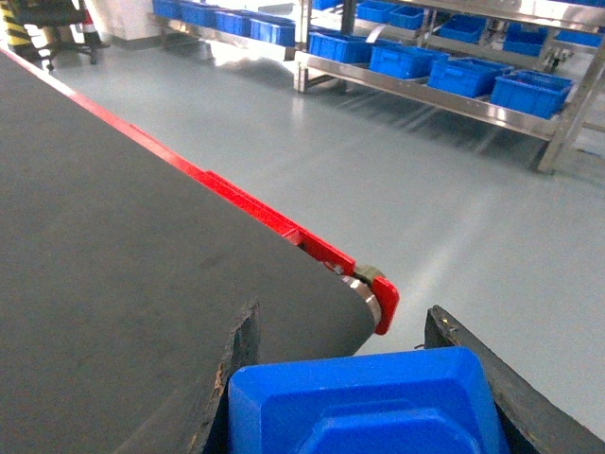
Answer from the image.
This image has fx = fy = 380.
**Question:** Tell me which of the spot at (8,167) and the conveyor belt at (114,237) is more distant from the lens.
**Answer:** The spot at (8,167) is deeper.

**Question:** please estimate depth for the spot at (2,148)
**Answer:** About 70.9 centimetres from the camera.

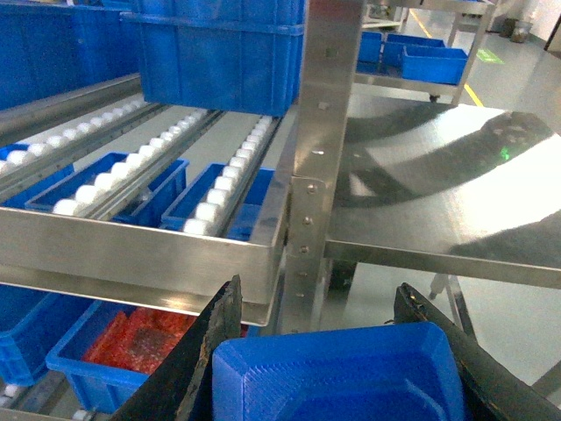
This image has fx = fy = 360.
**Question:** Tell me which of the spot at (304,146) and the blue bin at (83,373) is more distant from the lens.
**Answer:** The blue bin at (83,373) is deeper.

**Question:** please estimate depth for the big blue crate at (219,53)
**Answer:** About 68.0 centimetres from the camera.

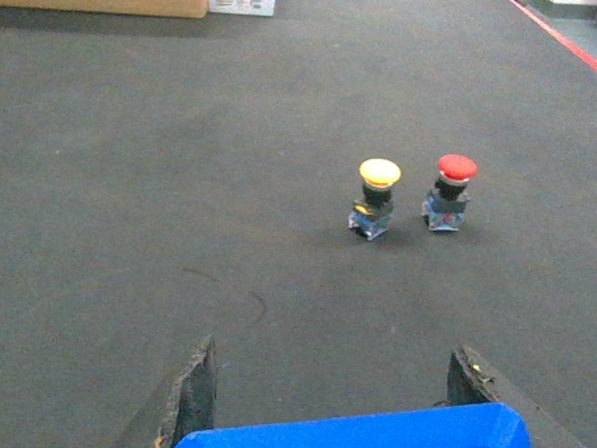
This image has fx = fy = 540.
**Question:** Tell me which of the spot at (398,342) and the black conveyor belt at (89,183) is more distant from the lens.
**Answer:** The black conveyor belt at (89,183) is deeper.

**Question:** please estimate depth for the red-capped button at (451,190)
**Answer:** About 55.7 centimetres from the camera.

